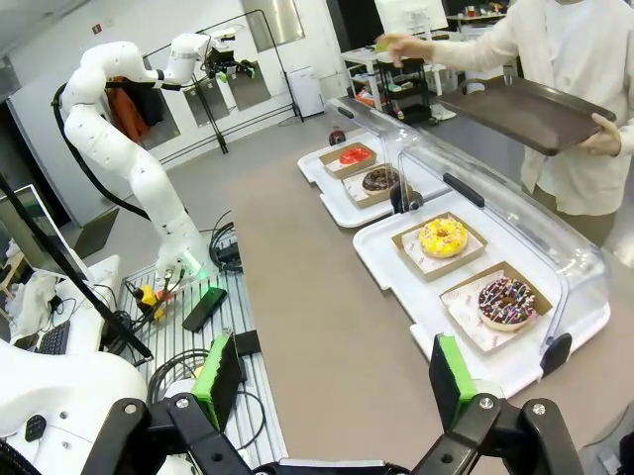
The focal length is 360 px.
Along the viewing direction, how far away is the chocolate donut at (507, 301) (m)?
0.494m
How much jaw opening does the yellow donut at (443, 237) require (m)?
0.093m
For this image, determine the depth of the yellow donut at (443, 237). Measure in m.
0.676m
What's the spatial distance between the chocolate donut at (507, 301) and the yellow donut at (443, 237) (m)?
0.214m
